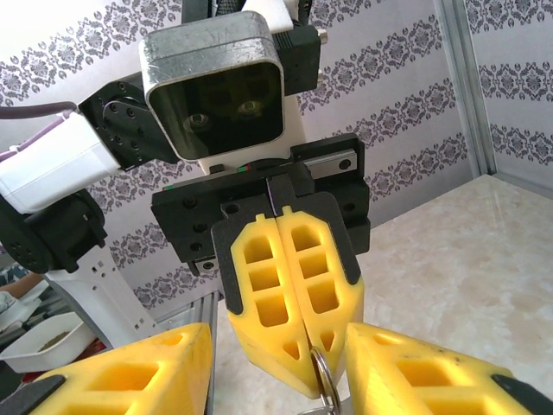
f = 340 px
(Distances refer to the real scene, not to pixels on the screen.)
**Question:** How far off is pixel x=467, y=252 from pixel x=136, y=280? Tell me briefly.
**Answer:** 73.1 centimetres or so.

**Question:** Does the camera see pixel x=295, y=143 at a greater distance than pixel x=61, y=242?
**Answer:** Nope.

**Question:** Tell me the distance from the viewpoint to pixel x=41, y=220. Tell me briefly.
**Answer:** Somewhere near 36.5 centimetres.

